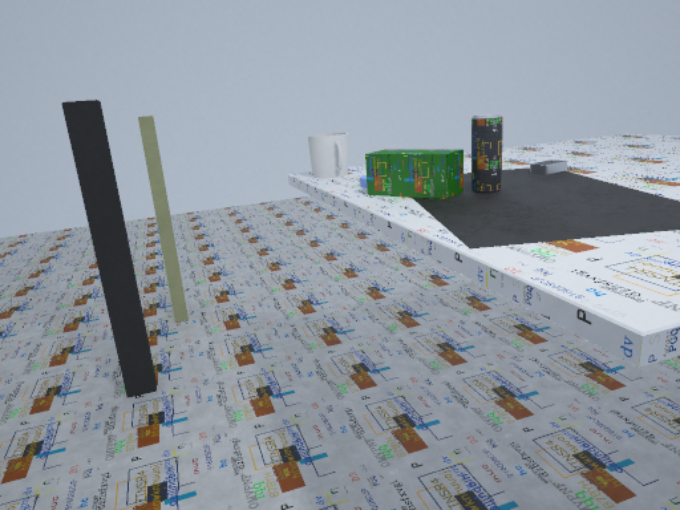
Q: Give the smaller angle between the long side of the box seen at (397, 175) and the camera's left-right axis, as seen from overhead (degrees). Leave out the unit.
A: 37
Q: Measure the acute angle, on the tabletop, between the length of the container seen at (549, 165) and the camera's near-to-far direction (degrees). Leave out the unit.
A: 59
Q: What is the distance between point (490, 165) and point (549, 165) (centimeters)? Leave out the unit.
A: 22.9
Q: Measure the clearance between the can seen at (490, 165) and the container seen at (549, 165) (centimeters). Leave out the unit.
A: 17.4
